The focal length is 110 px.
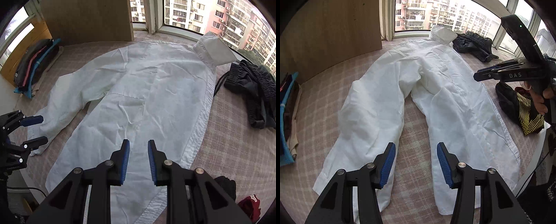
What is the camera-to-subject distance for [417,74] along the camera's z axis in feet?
0.729

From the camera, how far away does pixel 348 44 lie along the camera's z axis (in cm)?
24.0

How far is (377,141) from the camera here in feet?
0.484

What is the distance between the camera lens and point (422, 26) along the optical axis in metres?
0.385

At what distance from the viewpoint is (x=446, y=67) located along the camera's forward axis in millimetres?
258

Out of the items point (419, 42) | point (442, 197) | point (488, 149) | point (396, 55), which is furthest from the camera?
point (419, 42)

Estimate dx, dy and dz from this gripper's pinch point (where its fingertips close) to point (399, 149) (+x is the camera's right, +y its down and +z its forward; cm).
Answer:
(-2.9, 2.2, 4.6)

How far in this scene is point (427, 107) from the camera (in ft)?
0.676

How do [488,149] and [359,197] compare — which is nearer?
[359,197]

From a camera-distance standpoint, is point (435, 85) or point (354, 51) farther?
point (354, 51)

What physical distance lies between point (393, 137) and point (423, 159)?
0.212 ft

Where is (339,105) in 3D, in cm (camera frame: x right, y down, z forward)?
(-18.3, -2.6, 20.3)

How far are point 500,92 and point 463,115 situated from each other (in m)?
0.178

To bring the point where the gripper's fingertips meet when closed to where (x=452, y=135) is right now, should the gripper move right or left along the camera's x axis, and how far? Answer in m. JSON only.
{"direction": "right", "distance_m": 0.062}

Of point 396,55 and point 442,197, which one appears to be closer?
point 442,197

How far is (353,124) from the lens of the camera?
0.150m

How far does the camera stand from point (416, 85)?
0.753 feet

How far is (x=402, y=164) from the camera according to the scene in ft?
0.540

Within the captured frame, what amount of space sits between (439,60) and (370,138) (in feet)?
0.866

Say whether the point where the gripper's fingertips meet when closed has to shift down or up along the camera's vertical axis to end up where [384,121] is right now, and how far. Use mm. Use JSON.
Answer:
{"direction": "up", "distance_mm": 26}

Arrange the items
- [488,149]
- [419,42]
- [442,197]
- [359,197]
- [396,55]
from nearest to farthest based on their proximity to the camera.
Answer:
[359,197] < [442,197] < [488,149] < [396,55] < [419,42]

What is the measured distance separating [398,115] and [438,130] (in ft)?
0.236

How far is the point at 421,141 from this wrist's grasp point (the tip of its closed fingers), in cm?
5.8

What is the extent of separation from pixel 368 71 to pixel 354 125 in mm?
137

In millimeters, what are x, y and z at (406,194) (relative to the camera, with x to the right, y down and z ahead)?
(-16, 129, 142)

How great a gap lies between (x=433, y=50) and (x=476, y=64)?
18.5 cm

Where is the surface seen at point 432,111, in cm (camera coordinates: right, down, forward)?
(3.1, -1.0, 19.6)
